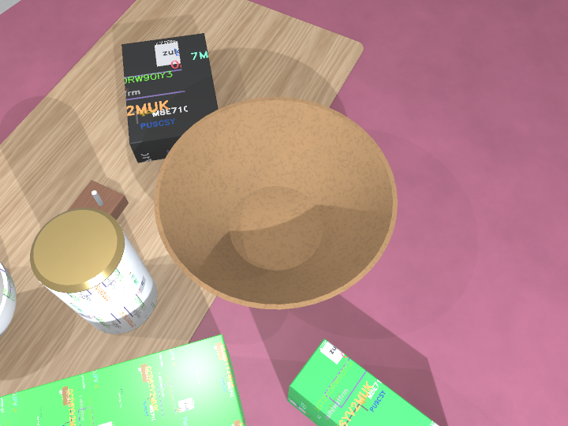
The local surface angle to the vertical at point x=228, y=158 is 39 degrees.
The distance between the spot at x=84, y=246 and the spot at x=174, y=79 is 249mm.
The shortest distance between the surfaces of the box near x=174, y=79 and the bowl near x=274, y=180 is 28mm.
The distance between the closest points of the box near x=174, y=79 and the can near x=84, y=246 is 116mm.
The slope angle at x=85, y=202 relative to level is 0 degrees.
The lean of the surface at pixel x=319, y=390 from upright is 90 degrees.
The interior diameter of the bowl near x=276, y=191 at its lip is 200mm.
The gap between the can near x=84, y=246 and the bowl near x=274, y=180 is 22mm.
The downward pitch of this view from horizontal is 63 degrees.
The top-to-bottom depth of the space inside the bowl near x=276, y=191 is 69mm.
